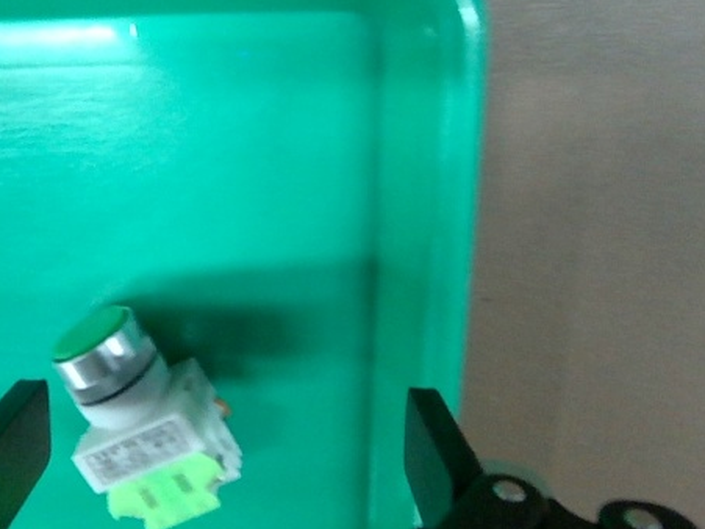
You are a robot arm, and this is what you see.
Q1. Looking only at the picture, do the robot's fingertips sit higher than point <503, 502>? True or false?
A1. True.

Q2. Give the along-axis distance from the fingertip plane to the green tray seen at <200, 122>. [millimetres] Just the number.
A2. 18

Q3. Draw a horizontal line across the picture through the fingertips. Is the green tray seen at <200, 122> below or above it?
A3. Above.

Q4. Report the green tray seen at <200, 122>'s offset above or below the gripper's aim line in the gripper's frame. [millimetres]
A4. 81 up

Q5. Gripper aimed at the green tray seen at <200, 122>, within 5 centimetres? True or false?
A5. False.

